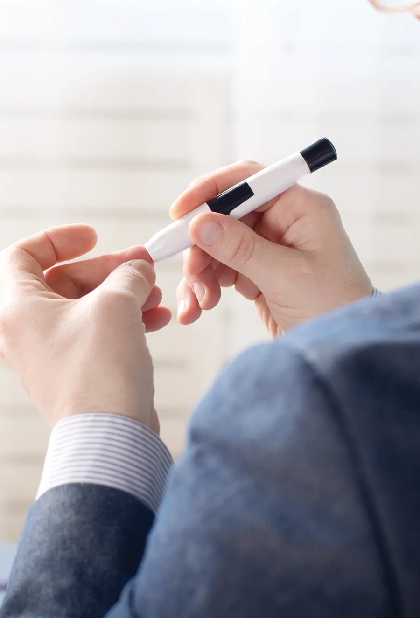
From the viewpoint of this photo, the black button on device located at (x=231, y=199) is 51.6 cm away.
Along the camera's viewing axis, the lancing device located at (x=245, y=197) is 51.4 cm out.
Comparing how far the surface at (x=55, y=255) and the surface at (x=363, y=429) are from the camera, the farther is the surface at (x=55, y=255).
